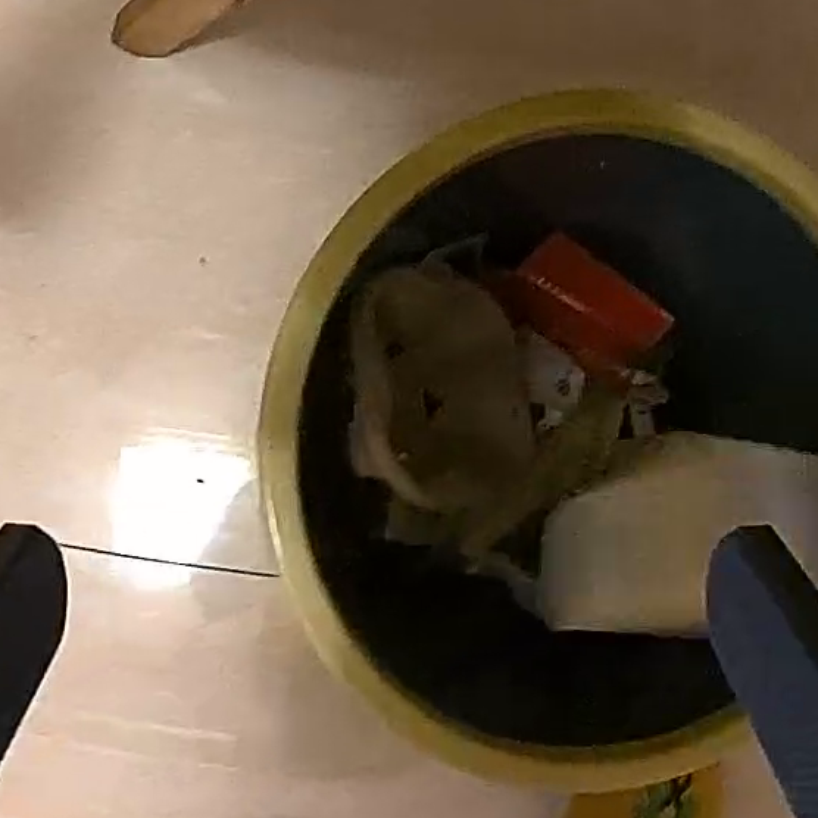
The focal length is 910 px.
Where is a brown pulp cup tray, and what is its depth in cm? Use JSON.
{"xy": [440, 392], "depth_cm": 38.4}
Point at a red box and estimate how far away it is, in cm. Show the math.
Position in the image: (595, 303)
Edge pixels: (554, 345), (613, 269)
Size in pixels = sqrt((613 - 554)**2 + (345 - 269)**2) = 96 px
Physical size ~ 4.4 cm
Depth = focal length * physical size / size in pixels = 910 * 4.4 / 96 = 41.7 cm
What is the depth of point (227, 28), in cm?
52.2
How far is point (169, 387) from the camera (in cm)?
50.1
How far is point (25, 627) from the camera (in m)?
0.099
